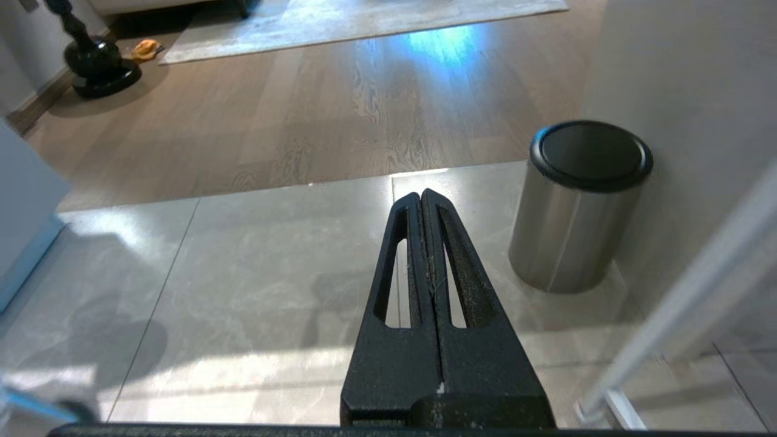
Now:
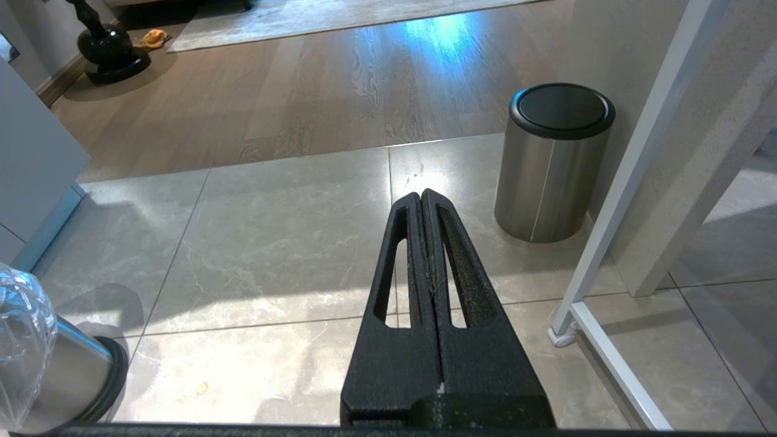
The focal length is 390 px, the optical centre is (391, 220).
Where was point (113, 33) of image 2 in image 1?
[101, 44]
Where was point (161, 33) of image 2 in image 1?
[154, 43]
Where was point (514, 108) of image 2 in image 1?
[536, 149]
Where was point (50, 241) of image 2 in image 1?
[23, 281]
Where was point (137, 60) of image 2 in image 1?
[128, 73]
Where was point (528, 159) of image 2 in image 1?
[552, 209]
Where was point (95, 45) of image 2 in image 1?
[82, 58]
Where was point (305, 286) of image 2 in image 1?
[300, 341]
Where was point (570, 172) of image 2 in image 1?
[599, 225]
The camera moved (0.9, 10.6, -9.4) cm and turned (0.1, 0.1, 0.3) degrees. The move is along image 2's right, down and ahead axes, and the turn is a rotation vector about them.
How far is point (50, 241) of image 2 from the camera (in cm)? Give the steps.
Match in image 1: (23, 281)
Lens distortion: small
Without the rotation = (23, 281) rotated by (-0.1, -0.1, -0.3) degrees = (22, 284)
Disparity in y = 284 - 241 = 43 px
Pixels from centre = 284 - 220 = 64 px
Depth = (focal length * move down - pixels from centre * move ahead) / disparity = (390 * 10.6 - 64 * (-9.4)) / 43 = (4134 - (-601.6)) / 43 = 4735.6 / 43 = 110.1 cm
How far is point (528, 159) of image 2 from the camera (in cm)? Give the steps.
Match in image 1: (552, 209)
Lens distortion: small
Without the rotation = (552, 209) rotated by (-0.1, -0.1, -0.3) degrees = (551, 209)
Disparity in y = 209 - 159 = 50 px
Pixels from centre = 209 - 220 = -11 px
Depth = (focal length * move down - pixels from centre * move ahead) / disparity = (390 * 10.6 - (-11) * (-9.4)) / 50 = (4134 - 103.4) / 50 = 4030.6 / 50 = 80.6 cm
